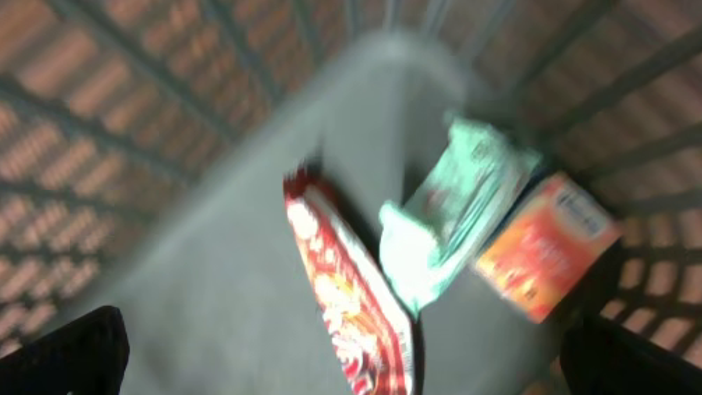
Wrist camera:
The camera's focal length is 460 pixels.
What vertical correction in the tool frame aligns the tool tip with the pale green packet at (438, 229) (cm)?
7.2 centimetres down.
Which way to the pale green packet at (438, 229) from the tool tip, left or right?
Right.
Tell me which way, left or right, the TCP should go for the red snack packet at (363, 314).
Right.
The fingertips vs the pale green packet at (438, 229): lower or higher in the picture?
Lower.
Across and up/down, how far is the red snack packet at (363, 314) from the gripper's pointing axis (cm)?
1.3 centimetres right; 12.1 centimetres down.
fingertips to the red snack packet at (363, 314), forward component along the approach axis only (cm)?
13.5 centimetres.
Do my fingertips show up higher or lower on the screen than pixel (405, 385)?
Higher.
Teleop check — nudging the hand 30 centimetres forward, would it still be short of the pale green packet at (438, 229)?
No.
